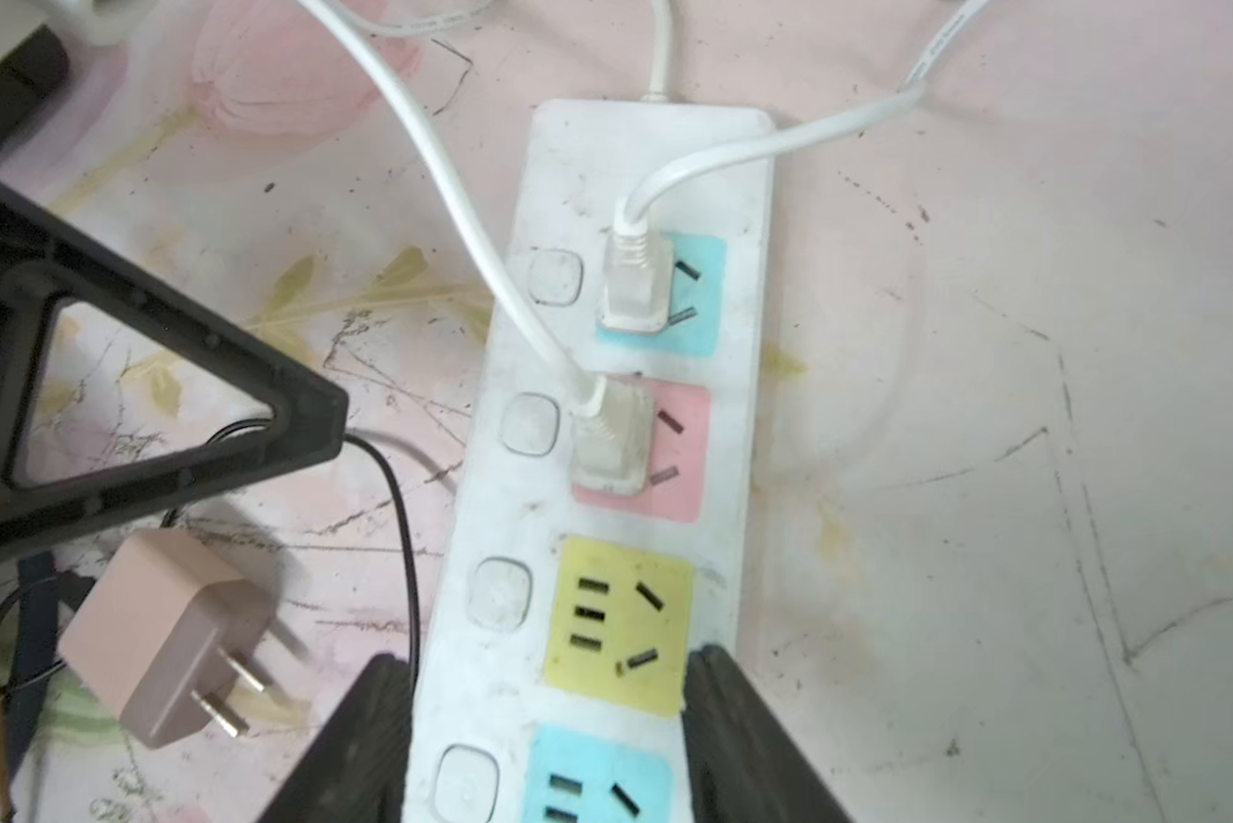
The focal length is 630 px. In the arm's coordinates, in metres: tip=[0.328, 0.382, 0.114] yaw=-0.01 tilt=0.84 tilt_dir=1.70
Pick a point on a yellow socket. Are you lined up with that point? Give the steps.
Yellow socket: pixel (618, 623)
Where the gripper would land if lowered straight down: (582, 648)
Error right in the image ~ 0.009 m
Error up in the image ~ 0.005 m
Image right, in the arm's axes = (cos(yaw), sin(yaw)) = (cos(-0.01), sin(-0.01)) = (1.000, -0.010)
Image up, in the arm's axes = (-sin(yaw), cos(yaw)) = (0.010, 1.000)
Move = error right * image right + error up * image up = 0.009 * (1.000, -0.010) + 0.005 * (0.010, 1.000) = (0.009, 0.005) m
Target = tip + move = (0.328, 0.382) + (0.009, 0.005) = (0.337, 0.387) m
Length of the move = sqrt(0.009**2 + 0.005**2) = 0.010 m
Lined up (within 0.02 m)? 0.010 < 0.02, so yes
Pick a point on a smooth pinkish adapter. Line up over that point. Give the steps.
Smooth pinkish adapter: pixel (157, 648)
Where the gripper would land if lowered straight down: (582, 648)
Error right in the image ~ -0.124 m
Error up in the image ~ -0.003 m
Image right, in the arm's axes = (cos(yaw), sin(yaw)) = (cos(-0.01), sin(-0.01)) = (1.000, -0.010)
Image up, in the arm's axes = (-sin(yaw), cos(yaw)) = (0.010, 1.000)
Move = error right * image right + error up * image up = -0.124 * (1.000, -0.010) + (-0.003) * (0.010, 1.000) = (-0.124, -0.002) m
Target = tip + move = (0.328, 0.382) + (-0.124, -0.002) = (0.204, 0.380) m
Length of the move = sqrt((-0.124)**2 + (-0.002)**2) = 0.124 m
Lined up already (within 0.02 m)? 0.124 >= 0.02, so no
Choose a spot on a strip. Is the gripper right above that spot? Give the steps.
Strip: pixel (571, 165)
Where the gripper would land if lowered straight down: (582, 648)
Error right in the image ~ -0.001 m
Error up in the image ~ 0.131 m
Image right, in the arm's axes = (cos(yaw), sin(yaw)) = (cos(-0.01), sin(-0.01)) = (1.000, -0.010)
Image up, in the arm's axes = (-sin(yaw), cos(yaw)) = (0.010, 1.000)
Move = error right * image right + error up * image up = -0.001 * (1.000, -0.010) + 0.131 * (0.010, 1.000) = (0.000, 0.131) m
Target = tip + move = (0.328, 0.382) + (0.000, 0.131) = (0.328, 0.513) m
Length of the move = sqrt(0.000**2 + 0.131**2) = 0.131 m
Lined up (within 0.02 m)? 0.131 >= 0.02, so no
